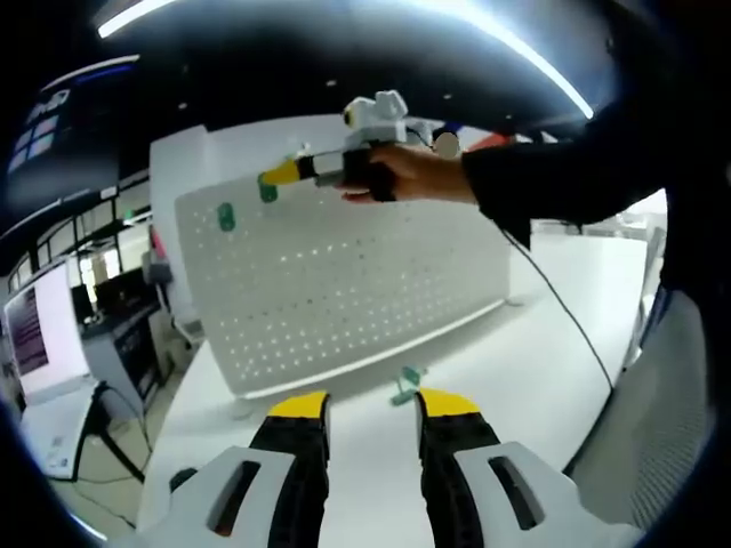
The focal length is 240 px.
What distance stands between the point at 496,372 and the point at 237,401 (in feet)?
1.515

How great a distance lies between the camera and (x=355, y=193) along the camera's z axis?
334 millimetres

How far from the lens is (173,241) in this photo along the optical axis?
1.974 m

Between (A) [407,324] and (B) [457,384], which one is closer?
(B) [457,384]

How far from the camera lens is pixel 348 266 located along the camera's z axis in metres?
0.410

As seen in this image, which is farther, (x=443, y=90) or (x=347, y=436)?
(x=443, y=90)

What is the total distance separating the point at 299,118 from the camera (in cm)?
246.4

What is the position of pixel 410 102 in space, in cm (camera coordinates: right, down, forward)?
(55.9, -236.9, 259.5)

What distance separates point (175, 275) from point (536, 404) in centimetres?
295.1

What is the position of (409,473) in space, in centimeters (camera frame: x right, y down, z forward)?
(4.5, 21.6, 20.4)

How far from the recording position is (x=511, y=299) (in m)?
0.604

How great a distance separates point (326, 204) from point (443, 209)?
0.797 ft

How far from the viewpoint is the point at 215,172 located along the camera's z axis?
219.5 centimetres

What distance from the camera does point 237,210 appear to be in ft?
1.061

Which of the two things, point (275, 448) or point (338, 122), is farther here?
point (338, 122)

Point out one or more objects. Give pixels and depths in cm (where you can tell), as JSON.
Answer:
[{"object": "cable", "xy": [572, 319]}, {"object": "white table", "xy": [537, 377], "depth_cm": 29.3}, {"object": "white perforated mounting plate", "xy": [343, 285], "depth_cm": 41.2}]

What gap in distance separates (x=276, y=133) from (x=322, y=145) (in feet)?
1.976

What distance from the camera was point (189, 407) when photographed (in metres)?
0.333
